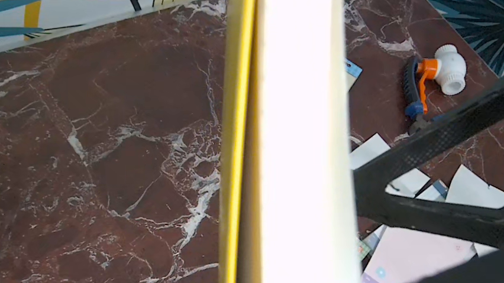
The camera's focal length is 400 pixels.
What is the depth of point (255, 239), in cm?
6.6
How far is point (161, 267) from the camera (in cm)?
42.5
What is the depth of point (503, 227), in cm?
14.4
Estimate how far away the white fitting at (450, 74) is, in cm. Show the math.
Real size: about 7.6 cm
Opposite edges: (449, 44), (452, 95)
Size in pixels = sqrt((452 - 449)^2 + (95 - 44)^2) = 51 px
Depth = focal length * real size / size in pixels = 400 * 7.6 / 51 = 59.6 cm
